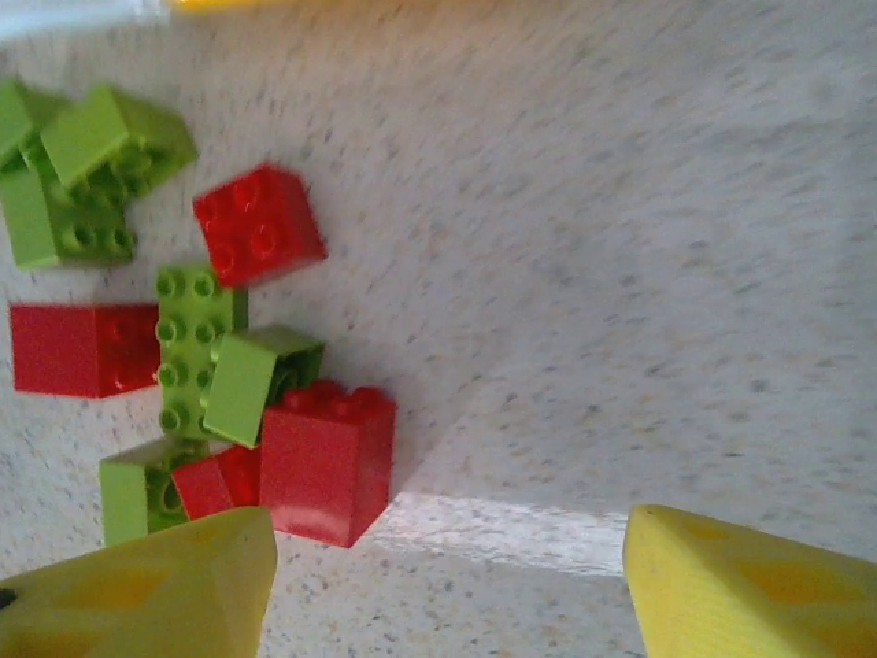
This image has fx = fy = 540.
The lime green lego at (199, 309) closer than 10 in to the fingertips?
yes

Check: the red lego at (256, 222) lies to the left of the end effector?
yes

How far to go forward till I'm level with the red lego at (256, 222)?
approximately 9.7 cm

